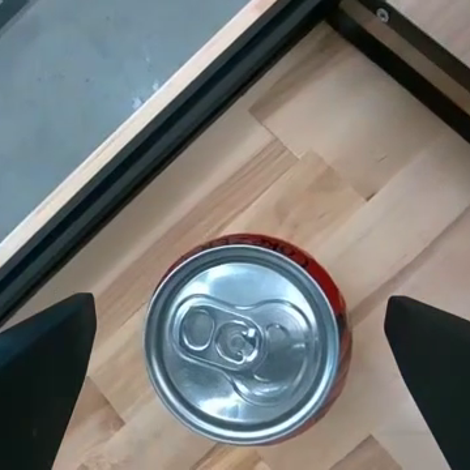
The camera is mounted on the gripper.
- The red can at pixel x=238, y=342 is the target. How far do I shift sideways and vertically to align?
- 0.1cm left; 1.0cm down
- Range to the red can at pixel x=238, y=342?
- 11.5cm
